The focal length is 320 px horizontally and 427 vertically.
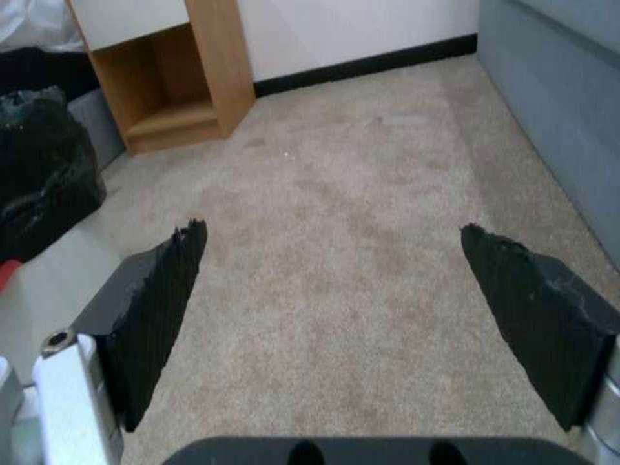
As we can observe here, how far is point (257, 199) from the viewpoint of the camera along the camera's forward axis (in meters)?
0.720

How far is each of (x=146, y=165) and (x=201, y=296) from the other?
67.2 cm

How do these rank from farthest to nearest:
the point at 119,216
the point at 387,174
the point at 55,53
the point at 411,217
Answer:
the point at 55,53 > the point at 119,216 > the point at 387,174 > the point at 411,217

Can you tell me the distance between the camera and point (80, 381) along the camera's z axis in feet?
0.200

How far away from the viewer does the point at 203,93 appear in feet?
4.146

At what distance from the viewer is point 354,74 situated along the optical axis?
119.5 cm

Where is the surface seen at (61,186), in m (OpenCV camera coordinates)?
(-0.355, -0.051, 0.447)

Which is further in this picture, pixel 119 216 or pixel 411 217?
pixel 119 216

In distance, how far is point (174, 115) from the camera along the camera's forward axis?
3.706ft

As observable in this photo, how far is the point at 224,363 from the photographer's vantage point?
42.7 cm

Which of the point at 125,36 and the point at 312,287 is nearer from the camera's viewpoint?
the point at 312,287

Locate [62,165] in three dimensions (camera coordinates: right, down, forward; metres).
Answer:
(-0.358, -0.074, 0.452)

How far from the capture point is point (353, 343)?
0.404 metres

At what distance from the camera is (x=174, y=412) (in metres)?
0.393

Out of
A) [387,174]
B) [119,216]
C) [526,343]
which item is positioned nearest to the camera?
[526,343]

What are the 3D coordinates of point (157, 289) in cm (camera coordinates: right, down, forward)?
(-4.3, 1.2, 8.8)

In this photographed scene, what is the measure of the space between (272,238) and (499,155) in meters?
0.464

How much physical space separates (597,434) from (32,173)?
1.892 ft

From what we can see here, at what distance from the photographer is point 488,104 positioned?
79.1cm

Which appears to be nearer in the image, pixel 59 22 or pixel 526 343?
pixel 526 343

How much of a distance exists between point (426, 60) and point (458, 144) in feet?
1.812

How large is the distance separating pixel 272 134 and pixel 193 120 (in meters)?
0.285

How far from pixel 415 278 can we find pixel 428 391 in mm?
140
